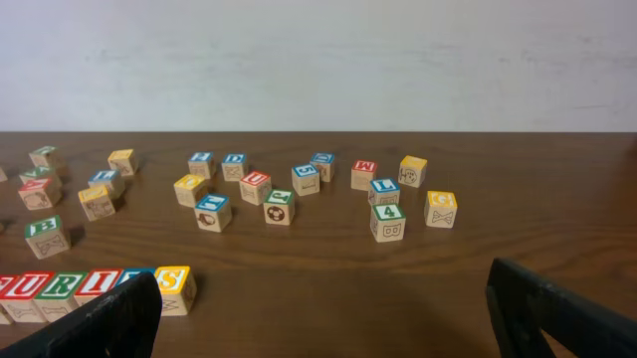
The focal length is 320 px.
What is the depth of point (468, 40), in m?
0.533
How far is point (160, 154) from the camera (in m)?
0.553
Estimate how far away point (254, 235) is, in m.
0.372
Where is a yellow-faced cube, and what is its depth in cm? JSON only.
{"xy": [191, 189], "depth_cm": 40.2}
